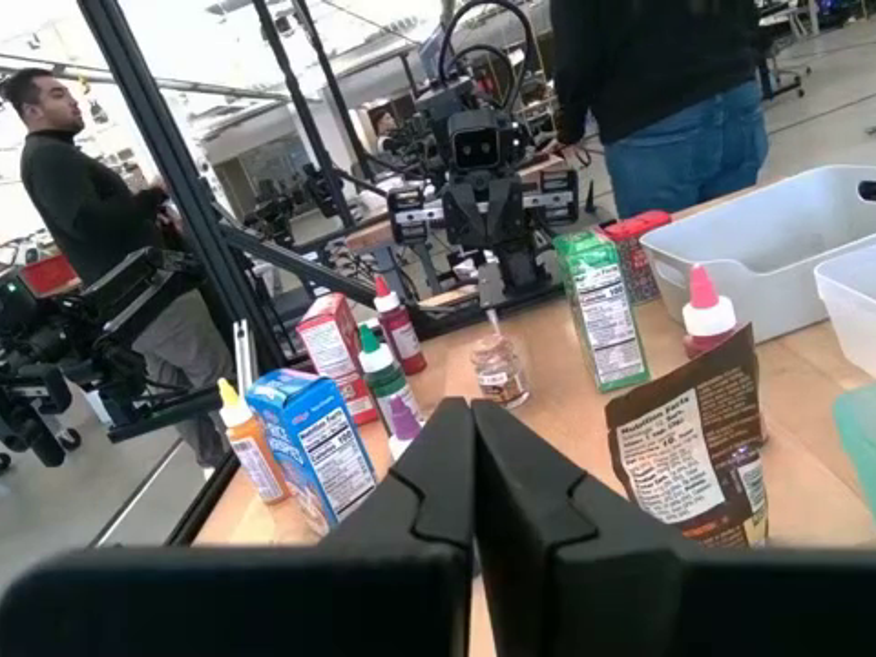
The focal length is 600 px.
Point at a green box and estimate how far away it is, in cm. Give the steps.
Pixel: (588, 254)
Edges: (574, 316), (628, 302)
Size in the image = √((628 − 574)² + (316 − 302)²) = 56 px
Real size ≈ 4.3 cm
Depth = focal length × real size / size in the image = 600 × 4.3 / 56 = 46.1 cm
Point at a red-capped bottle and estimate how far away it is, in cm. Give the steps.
Pixel: (393, 312)
Edges: (376, 276), (415, 373)
Size in the image = √((415 − 376)² + (373 − 276)²) = 105 px
Real size ≈ 12.0 cm
Depth = focal length × real size / size in the image = 600 × 12.0 / 105 = 68.6 cm
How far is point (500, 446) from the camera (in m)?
0.084
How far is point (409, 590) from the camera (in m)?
0.034
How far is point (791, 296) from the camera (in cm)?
45.5
